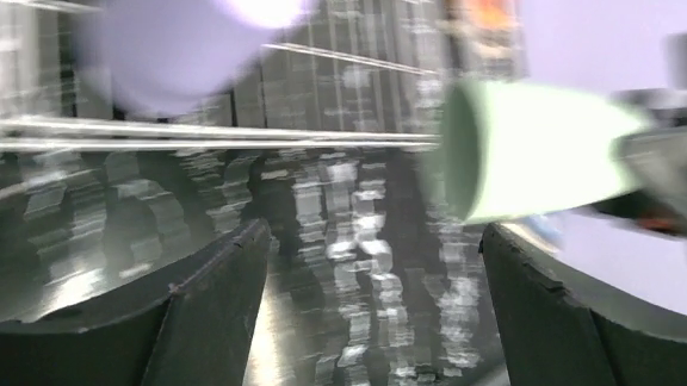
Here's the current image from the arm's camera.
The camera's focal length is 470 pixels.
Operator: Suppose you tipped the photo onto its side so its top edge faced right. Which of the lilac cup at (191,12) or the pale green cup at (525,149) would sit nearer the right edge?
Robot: The lilac cup
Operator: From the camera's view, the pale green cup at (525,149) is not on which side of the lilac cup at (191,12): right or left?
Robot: Left
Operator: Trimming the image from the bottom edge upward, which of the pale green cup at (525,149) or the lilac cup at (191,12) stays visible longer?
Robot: The lilac cup
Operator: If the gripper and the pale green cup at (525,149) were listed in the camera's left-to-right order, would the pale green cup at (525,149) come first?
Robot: No
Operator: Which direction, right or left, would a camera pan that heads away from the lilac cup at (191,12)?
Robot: Right
